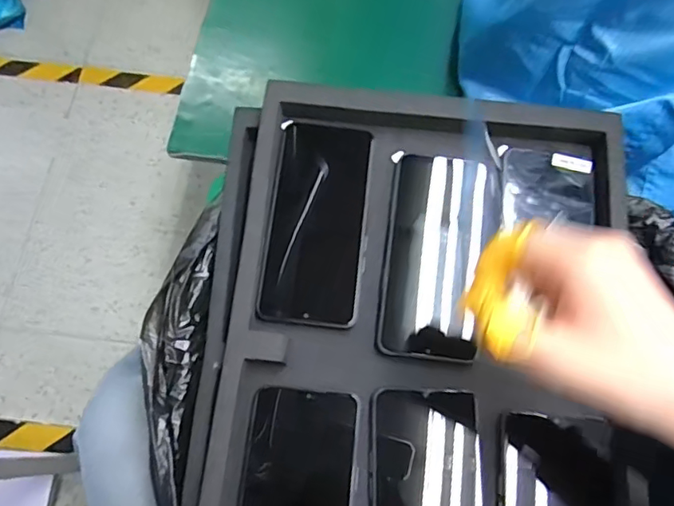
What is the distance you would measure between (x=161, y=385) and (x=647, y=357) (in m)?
0.343

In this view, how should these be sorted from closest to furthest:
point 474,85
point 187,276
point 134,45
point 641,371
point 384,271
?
point 641,371, point 384,271, point 187,276, point 474,85, point 134,45

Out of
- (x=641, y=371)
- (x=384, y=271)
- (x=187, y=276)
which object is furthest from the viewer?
(x=187, y=276)

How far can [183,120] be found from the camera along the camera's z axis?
0.623 meters

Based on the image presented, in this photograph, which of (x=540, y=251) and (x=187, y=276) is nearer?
(x=540, y=251)

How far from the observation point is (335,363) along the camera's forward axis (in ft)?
1.310

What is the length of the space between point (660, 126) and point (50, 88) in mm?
1216

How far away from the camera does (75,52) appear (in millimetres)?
1270

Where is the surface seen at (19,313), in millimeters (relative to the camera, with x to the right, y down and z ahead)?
(-604, 115, 1057)

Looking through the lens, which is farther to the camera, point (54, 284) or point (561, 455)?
point (54, 284)

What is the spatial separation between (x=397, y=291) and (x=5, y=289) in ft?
3.136

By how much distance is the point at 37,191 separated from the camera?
1137 millimetres

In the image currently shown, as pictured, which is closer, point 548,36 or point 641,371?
point 641,371

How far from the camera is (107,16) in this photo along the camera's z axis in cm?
129.6

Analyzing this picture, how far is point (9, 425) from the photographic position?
39.04 inches

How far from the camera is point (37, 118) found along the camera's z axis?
3.927 feet

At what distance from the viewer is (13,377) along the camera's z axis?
3.317 ft

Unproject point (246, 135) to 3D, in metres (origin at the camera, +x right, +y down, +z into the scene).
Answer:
(-0.078, -0.102, 0.472)

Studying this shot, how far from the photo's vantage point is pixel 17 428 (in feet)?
3.218

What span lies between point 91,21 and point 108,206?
49.5 cm

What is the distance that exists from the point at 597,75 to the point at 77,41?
1207 mm

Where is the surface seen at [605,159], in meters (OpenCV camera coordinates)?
(0.220, -0.077, 0.431)

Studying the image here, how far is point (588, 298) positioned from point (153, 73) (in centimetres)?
121.7
